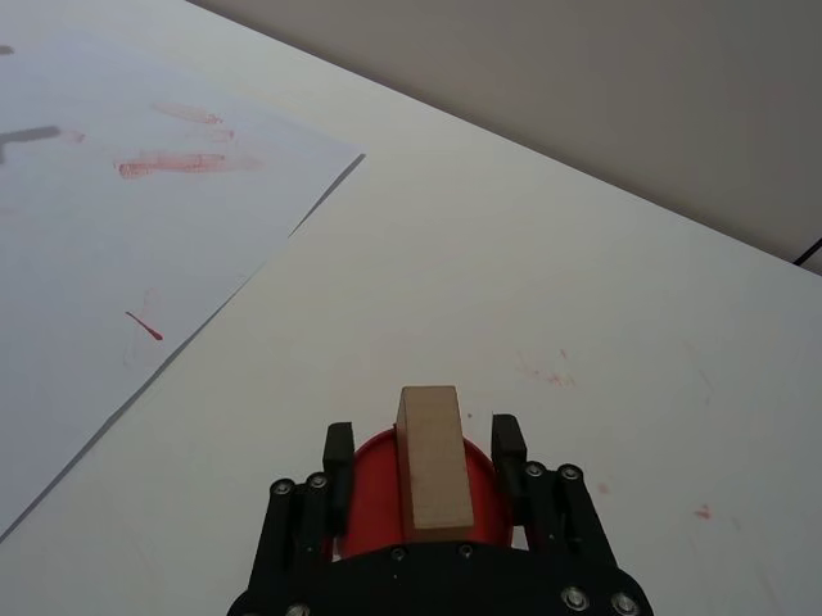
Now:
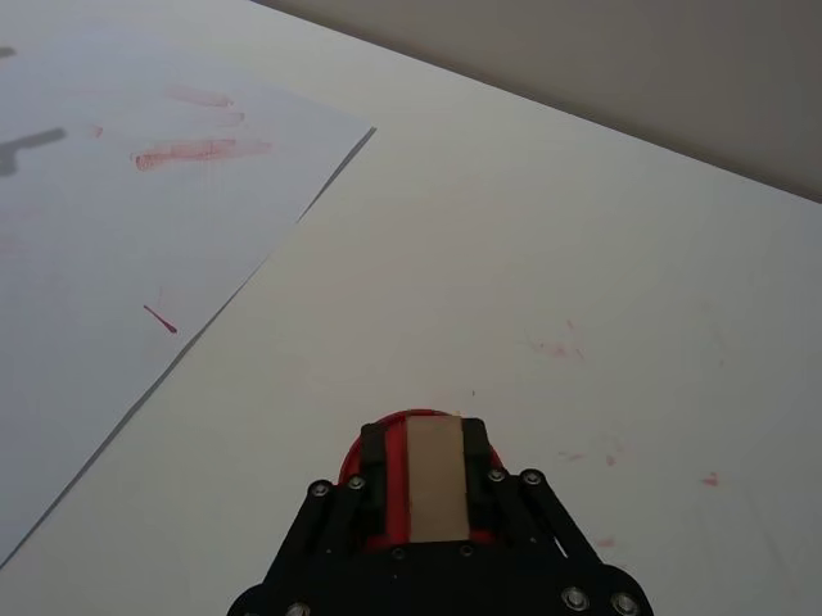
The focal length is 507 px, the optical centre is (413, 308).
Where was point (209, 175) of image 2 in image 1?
[198, 187]
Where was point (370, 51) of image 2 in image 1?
[362, 85]
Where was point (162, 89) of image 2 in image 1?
[152, 101]
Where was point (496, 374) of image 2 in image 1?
[488, 399]
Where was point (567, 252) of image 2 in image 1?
[554, 283]
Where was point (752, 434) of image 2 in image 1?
[737, 467]
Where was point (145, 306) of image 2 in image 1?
[122, 314]
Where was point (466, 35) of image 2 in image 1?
[456, 76]
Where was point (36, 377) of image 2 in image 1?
out of view
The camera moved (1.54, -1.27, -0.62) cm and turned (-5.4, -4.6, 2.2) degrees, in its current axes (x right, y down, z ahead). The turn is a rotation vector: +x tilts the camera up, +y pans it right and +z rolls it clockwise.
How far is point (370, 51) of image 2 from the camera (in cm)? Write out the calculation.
Match in image 1: (362, 85)
Lens distortion: small
Corrected for the turn = (362, 85) rotated by (5.4, 4.6, -2.2) degrees = (392, 28)
Parallax in y = 28 - 51 = -23 px
Pixels from centre = 28 - 308 = -280 px
Depth = (focal length * move down - pixels from centre * move ahead) / parallax = (507 * (-1.27) - (-280) * (-0.62)) / (-23) = (-643.89 - 173.6) / (-23) = -817.49 / (-23) = 35.5 cm
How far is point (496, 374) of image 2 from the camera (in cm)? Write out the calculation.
Match in image 1: (488, 399)
Lens distortion: small
Corrected for the turn = (488, 399) rotated by (5.4, 4.6, -2.2) degrees = (532, 348)
Parallax in x = 532 - 496 = 36 px
Pixels from centre = 532 - 413 = 119 px
Depth = (focal length * move right - pixels from centre * move ahead) / parallax = (507 * 1.54 - 119 * (-0.62)) / 36 = (780.78 - (-73.78)) / 36 = 854.56 / 36 = 23.7 cm
